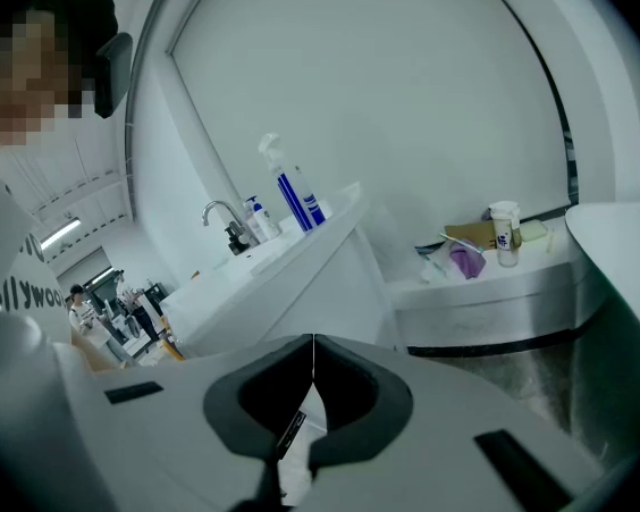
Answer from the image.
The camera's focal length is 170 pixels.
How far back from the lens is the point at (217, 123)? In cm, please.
75.2 centimeters

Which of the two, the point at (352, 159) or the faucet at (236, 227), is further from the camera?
The faucet at (236, 227)

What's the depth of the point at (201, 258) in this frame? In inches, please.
53.5 inches

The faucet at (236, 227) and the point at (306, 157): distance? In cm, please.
44.9 centimeters

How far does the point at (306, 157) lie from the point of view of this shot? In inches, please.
26.3 inches

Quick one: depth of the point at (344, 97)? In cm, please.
48.3 centimeters

